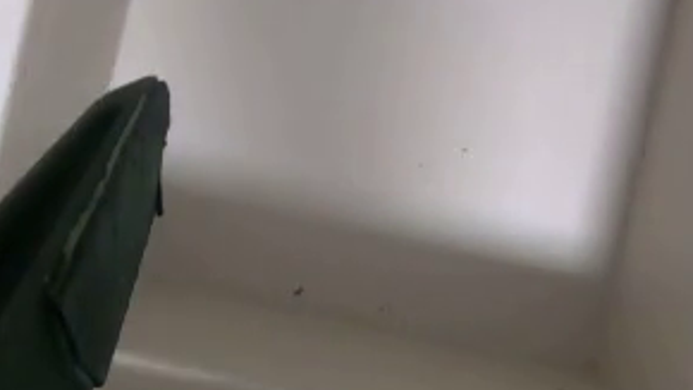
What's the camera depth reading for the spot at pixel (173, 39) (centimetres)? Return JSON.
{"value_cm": 47.1}
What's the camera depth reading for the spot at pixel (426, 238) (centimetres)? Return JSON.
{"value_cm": 49.1}
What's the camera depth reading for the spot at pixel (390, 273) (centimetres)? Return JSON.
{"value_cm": 49.5}
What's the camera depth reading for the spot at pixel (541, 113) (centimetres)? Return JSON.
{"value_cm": 48.3}
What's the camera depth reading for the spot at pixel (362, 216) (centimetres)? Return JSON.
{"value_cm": 49.0}
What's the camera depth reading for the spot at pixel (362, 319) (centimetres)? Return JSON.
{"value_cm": 49.8}
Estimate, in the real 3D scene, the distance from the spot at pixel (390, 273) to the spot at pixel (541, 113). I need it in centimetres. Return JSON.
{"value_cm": 13.8}
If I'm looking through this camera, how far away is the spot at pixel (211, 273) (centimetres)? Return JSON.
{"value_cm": 49.3}
